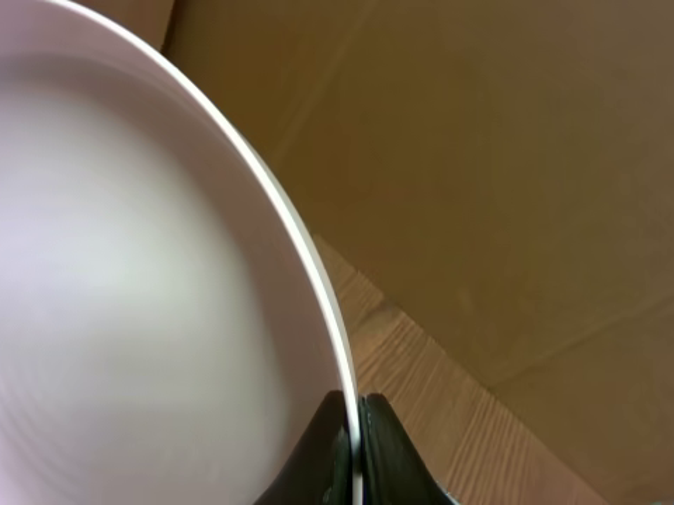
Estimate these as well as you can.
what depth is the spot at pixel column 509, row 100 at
14.6 in.
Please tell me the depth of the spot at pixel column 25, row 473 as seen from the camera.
5.0 in.
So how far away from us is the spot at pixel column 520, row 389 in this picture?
20.0 in.
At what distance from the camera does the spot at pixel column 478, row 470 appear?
18.0 in.
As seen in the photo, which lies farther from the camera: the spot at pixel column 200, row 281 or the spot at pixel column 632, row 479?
The spot at pixel column 632, row 479.
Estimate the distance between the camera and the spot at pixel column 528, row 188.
15.7 in.
